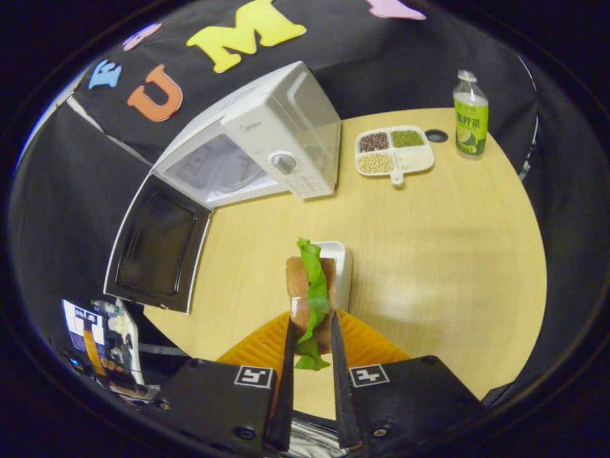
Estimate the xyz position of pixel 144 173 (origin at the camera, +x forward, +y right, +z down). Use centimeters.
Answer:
(71.5, -76.9, -30.8)

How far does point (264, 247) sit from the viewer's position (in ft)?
1.356

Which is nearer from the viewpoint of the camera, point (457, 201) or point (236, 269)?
point (457, 201)

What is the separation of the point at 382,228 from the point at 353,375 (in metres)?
0.278

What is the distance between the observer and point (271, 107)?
212 millimetres

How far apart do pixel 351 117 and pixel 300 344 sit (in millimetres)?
647

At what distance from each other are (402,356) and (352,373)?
30 millimetres

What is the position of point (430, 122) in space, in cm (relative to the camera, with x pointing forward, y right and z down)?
(35.0, 29.6, -28.8)

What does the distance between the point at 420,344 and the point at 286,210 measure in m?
0.371

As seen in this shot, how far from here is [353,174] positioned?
38.6 centimetres

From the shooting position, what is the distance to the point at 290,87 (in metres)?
0.259

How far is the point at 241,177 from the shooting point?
521 mm

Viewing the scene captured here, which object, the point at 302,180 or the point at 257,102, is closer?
the point at 257,102

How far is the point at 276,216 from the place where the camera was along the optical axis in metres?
0.437

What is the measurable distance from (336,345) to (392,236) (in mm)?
239

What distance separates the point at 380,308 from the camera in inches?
9.71

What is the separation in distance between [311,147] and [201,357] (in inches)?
22.42

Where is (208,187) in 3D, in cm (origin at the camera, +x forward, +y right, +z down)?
(57.1, -29.9, -14.8)

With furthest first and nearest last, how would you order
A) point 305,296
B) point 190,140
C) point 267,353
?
point 190,140, point 305,296, point 267,353

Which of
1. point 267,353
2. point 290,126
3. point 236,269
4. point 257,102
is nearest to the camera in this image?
point 267,353

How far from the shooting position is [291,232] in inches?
15.59

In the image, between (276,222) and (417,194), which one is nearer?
(417,194)

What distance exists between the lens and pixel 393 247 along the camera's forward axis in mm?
283
